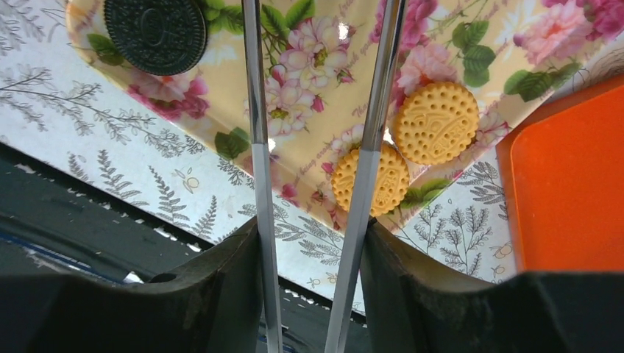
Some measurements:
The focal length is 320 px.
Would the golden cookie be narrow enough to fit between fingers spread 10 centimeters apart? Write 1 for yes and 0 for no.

1

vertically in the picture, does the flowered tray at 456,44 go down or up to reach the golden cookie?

down

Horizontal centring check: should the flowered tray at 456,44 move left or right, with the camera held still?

left

